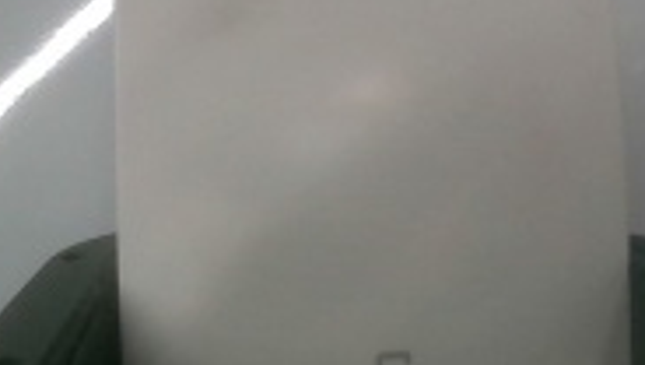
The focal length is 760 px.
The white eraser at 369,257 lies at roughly 9.0 centimeters from the camera.
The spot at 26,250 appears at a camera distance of 10.9 centimeters.
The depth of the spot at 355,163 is 9.1 centimeters.
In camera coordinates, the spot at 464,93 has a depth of 9.4 centimeters.
